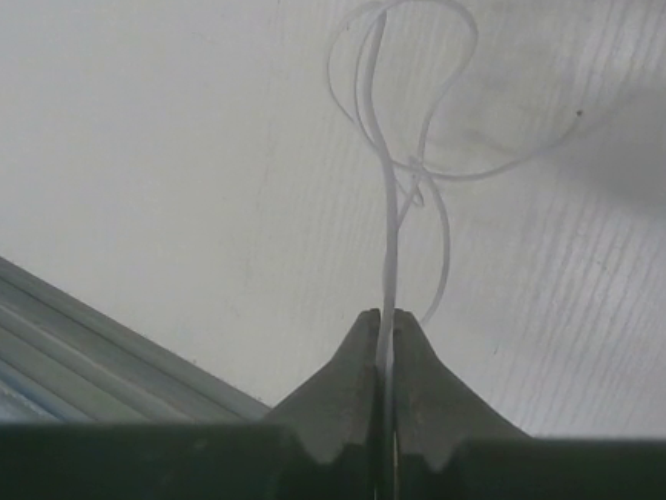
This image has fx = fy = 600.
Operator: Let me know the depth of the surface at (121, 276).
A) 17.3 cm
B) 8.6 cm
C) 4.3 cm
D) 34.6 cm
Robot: D) 34.6 cm
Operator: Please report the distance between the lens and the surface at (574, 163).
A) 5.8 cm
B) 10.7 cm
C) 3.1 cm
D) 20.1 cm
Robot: D) 20.1 cm
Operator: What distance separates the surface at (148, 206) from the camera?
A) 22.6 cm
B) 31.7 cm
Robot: B) 31.7 cm
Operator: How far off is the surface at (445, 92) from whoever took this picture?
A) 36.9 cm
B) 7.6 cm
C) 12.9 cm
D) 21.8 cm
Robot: D) 21.8 cm
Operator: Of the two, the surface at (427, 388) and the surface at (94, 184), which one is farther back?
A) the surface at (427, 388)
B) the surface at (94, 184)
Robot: B) the surface at (94, 184)
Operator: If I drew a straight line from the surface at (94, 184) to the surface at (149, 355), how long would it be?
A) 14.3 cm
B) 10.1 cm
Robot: B) 10.1 cm
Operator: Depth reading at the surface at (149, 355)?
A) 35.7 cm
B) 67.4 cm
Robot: A) 35.7 cm
